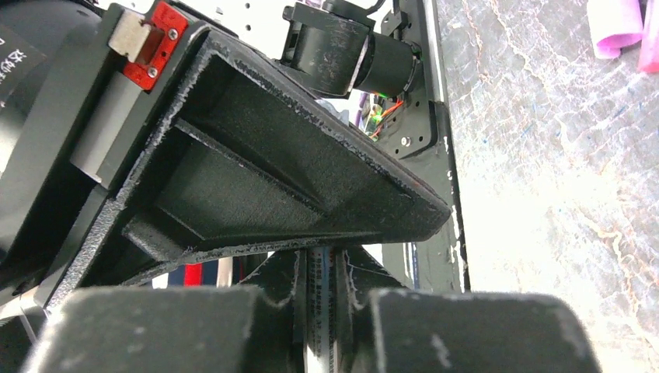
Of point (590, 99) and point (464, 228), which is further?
point (464, 228)

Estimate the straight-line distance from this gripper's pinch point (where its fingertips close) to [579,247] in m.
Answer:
0.176

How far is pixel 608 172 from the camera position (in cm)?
20.3

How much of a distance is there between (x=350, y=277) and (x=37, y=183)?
0.082 m

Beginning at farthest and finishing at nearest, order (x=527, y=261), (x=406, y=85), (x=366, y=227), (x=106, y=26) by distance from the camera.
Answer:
(x=406, y=85)
(x=527, y=261)
(x=366, y=227)
(x=106, y=26)

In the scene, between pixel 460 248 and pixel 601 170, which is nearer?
pixel 601 170

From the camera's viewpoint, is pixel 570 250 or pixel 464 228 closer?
pixel 570 250

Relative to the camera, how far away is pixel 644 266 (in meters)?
0.184

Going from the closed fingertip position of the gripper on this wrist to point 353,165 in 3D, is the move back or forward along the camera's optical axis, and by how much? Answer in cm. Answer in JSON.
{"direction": "back", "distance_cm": 5.0}

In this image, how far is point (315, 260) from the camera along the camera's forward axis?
0.097 meters

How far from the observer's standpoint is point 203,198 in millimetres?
103

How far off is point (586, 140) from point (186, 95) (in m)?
0.243

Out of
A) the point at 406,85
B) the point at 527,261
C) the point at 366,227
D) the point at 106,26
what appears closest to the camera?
the point at 106,26

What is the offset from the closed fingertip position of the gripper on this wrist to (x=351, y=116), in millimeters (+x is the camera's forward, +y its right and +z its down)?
(345, 37, -121)

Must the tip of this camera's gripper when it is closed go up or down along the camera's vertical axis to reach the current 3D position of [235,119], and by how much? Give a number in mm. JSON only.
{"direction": "up", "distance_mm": 36}

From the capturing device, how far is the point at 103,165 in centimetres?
8.4

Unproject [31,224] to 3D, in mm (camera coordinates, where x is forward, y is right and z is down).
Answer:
(89, -79, 10)

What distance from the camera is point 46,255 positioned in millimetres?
99

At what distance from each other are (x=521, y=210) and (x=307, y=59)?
0.220 meters

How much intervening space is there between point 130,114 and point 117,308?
0.062 meters

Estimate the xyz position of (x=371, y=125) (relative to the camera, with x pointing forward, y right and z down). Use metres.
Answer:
(0.430, 0.056, -0.079)

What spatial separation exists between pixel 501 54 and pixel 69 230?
31.3 centimetres

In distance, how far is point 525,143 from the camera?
253mm

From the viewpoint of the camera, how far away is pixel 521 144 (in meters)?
0.257

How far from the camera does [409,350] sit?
0.099 feet

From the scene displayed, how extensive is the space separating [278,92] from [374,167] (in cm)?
3.5

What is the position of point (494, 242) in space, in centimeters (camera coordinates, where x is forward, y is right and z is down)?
(26.9, 13.4, 4.4)
